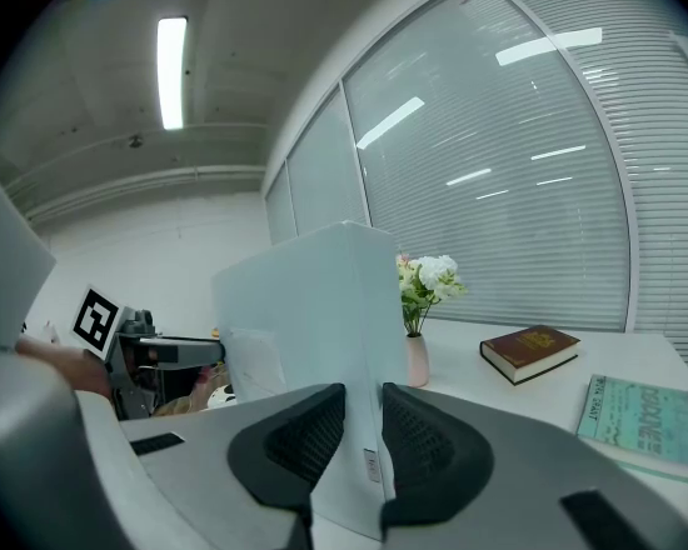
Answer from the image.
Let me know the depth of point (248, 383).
approx. 15.4 centimeters
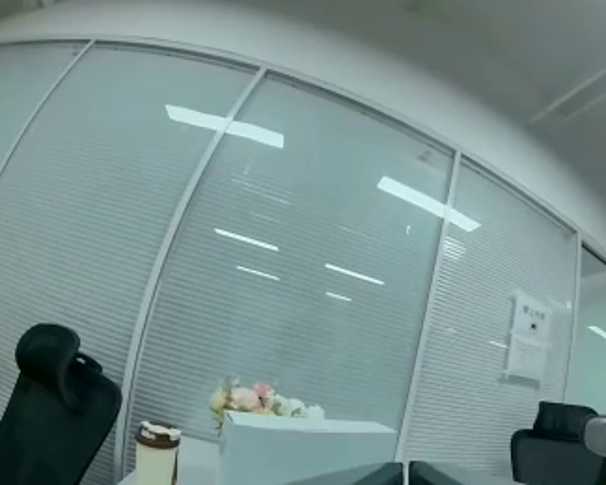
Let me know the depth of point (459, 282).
approx. 124.7 centimeters
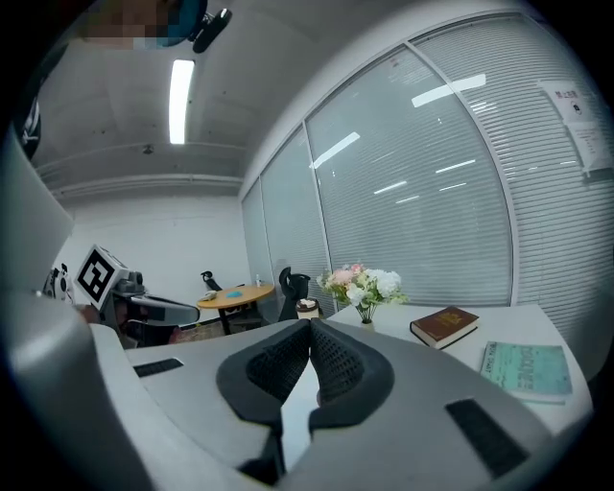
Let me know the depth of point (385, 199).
approx. 77.6 centimeters
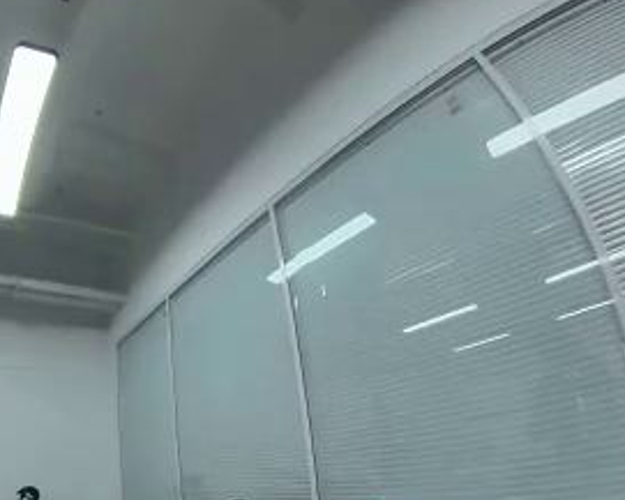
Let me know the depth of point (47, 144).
approx. 244.8 centimeters
